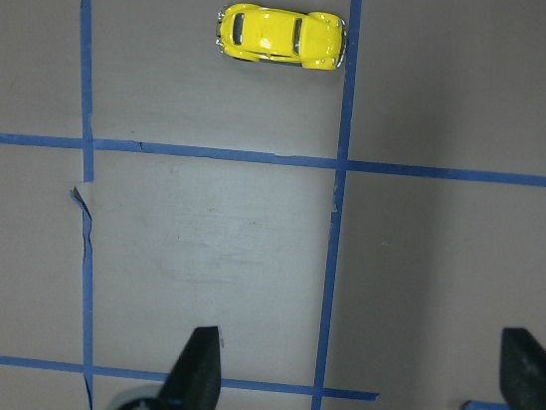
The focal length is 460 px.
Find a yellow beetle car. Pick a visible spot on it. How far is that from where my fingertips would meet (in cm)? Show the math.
Where the fingertips would meet: pixel (356, 338), depth ≈ 16.0 cm
Yellow beetle car: pixel (253, 32), depth ≈ 39.2 cm
Forward = object depth - fingertip depth = 39.2 - 16.0 = 23.2 cm
Right of the fingertips ≈ -7.1 cm
Down from the fingertips ≈ -17.6 cm
Distance = √(forward² + right² + down²) = √(23.2² + (-7.1)² + (-17.6)²) = 30.0 cm
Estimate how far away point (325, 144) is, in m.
0.435
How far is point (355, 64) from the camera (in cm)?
42.3
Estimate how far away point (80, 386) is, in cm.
48.1
